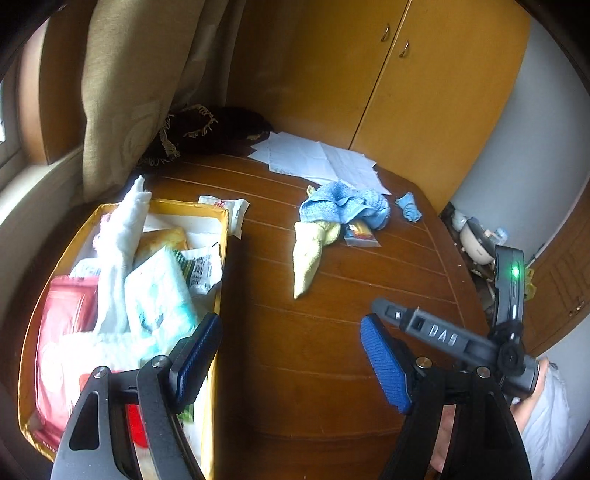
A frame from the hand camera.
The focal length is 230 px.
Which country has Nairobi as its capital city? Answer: Nairobi is the capital city of Kenya.
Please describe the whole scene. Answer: A brown wooden table holds some crumpled cloths, white papers and a box with yellow edges filled with packets and fabric. Two black grippers reach in from the bottom of the view, and a person's hand is near the right one. Wooden cupboard doors and a beige curtain are in the background.
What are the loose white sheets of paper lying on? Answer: The wooden table
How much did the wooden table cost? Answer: Can't tell from the photo.
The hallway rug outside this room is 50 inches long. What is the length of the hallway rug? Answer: The hallway rug is 50 inches long.
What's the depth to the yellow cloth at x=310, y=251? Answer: 27 cm, roughly.
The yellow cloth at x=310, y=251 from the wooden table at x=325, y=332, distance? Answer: That's roughly 10 cm.
